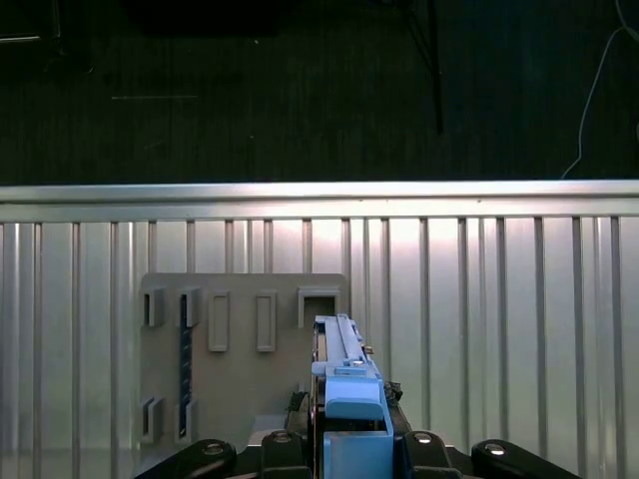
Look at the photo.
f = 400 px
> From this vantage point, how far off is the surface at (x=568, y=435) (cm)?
40.1 cm
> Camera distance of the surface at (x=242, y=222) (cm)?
40.3 cm
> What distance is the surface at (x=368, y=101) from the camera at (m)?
1.208 m
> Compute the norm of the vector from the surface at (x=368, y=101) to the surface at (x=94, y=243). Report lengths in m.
0.996 m
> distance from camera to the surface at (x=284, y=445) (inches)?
4.3 in
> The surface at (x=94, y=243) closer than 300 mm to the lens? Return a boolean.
false
